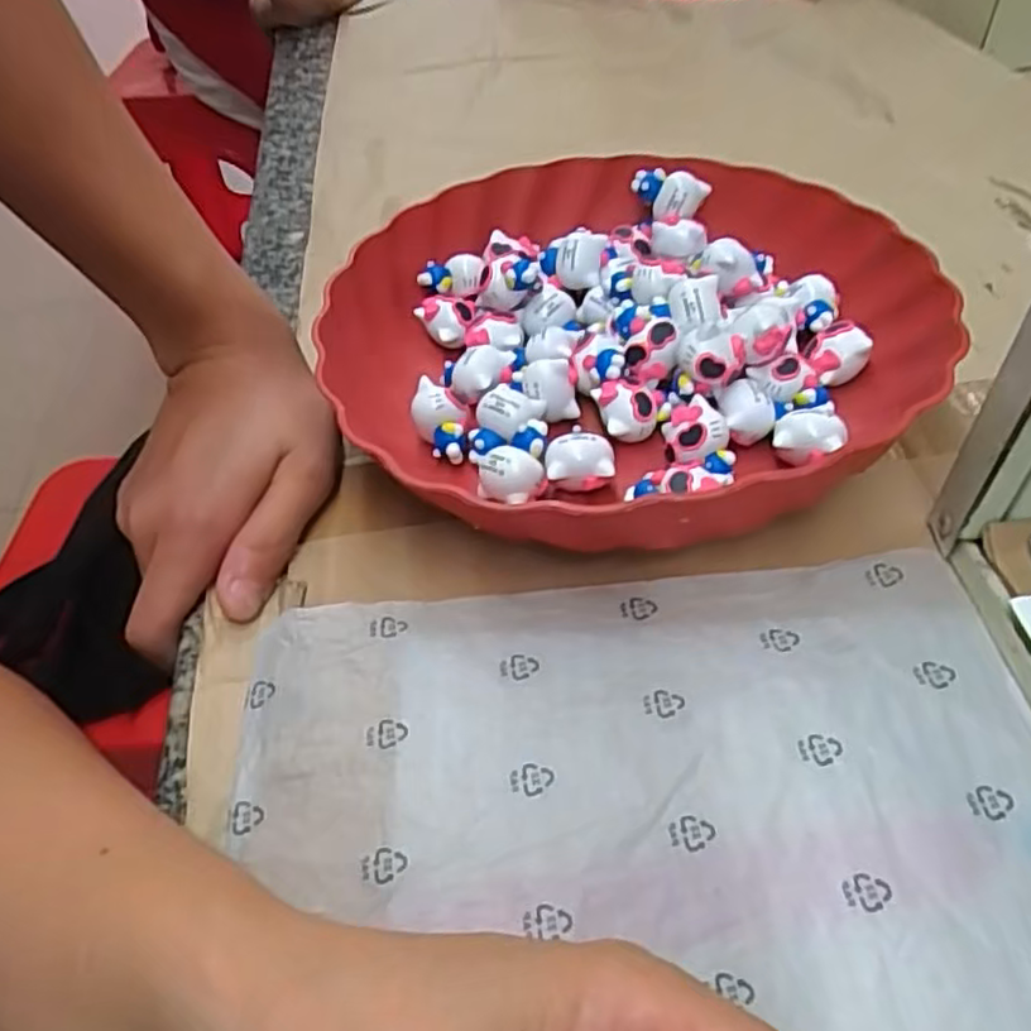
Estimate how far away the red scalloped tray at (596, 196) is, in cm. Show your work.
Edges: (312, 335), (970, 335)
Physical size ~ 27.5 cm
Size in the image = 970 - 312 = 658 px
Focal length ~ 830 px
Distance = focal length * physical size / size in the image = 830 * 27.5 / 658 = 34.7 cm
